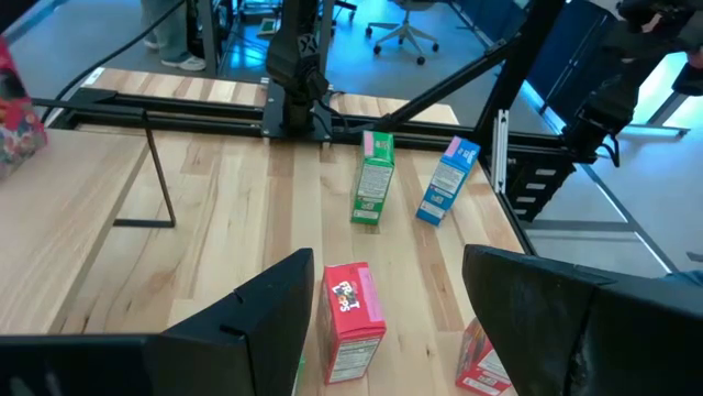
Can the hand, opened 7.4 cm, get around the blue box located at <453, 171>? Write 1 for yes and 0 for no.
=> 1
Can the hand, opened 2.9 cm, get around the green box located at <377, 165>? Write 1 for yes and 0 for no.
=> 0
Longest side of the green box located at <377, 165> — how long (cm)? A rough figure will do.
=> 14
